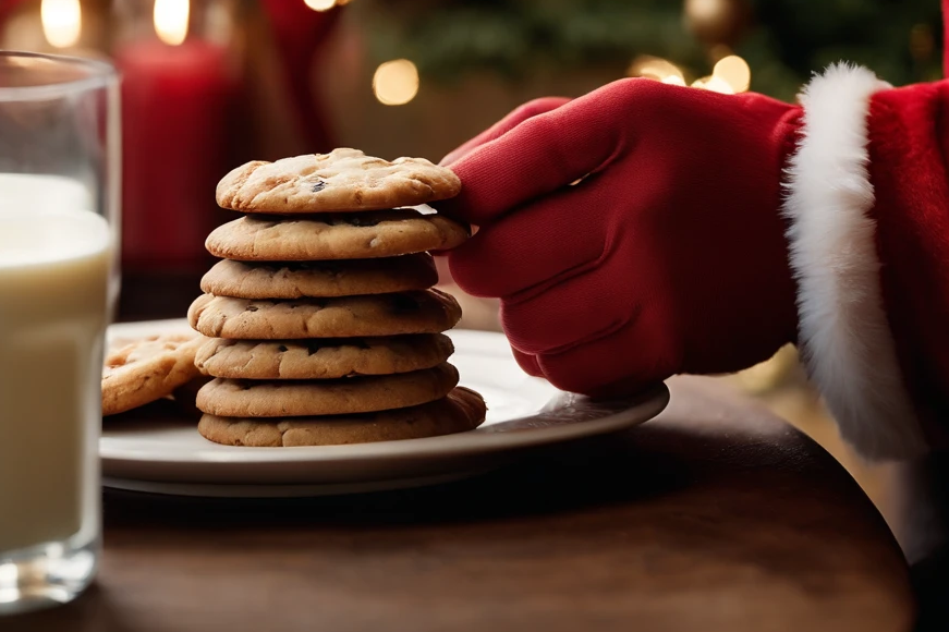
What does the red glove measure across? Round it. About 0.10 m
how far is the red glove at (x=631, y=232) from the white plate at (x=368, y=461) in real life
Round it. About 0.13 m
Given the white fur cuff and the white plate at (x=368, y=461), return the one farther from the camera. The white fur cuff
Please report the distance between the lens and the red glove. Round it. About 0.62 m
